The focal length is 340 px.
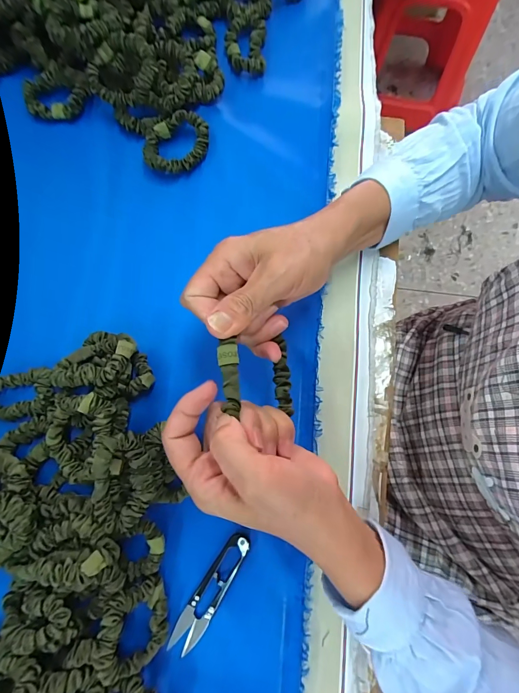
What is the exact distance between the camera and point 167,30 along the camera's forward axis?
0.38 m

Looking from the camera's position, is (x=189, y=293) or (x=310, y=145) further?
(x=310, y=145)

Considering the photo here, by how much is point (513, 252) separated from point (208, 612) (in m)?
1.36

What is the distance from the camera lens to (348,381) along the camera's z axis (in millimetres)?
319

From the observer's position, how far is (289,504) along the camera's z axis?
194 millimetres

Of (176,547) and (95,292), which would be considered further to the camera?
(95,292)

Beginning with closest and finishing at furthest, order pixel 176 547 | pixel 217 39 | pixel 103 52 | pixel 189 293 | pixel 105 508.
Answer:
pixel 189 293
pixel 105 508
pixel 176 547
pixel 103 52
pixel 217 39

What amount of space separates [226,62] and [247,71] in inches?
1.13

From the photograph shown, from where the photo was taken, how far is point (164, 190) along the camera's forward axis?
1.259 ft

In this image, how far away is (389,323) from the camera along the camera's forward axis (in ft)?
1.10

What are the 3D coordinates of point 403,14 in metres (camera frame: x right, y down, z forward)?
(0.447, -1.033, 1.073)

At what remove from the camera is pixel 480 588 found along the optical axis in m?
0.33

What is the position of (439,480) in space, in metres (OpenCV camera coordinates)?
(0.183, 0.136, 0.349)

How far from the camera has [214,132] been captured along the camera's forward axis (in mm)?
372

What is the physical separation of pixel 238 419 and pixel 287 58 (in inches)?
16.69

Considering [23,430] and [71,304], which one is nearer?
[23,430]

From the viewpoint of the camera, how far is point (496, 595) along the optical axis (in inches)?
12.70

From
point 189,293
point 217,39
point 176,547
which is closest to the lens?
point 189,293

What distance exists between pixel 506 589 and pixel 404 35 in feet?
5.24

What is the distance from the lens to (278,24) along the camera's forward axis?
41.9 centimetres

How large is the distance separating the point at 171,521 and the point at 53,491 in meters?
0.10

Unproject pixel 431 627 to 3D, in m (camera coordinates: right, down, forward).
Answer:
(0.102, 0.166, 0.204)

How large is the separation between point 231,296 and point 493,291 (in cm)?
21.2
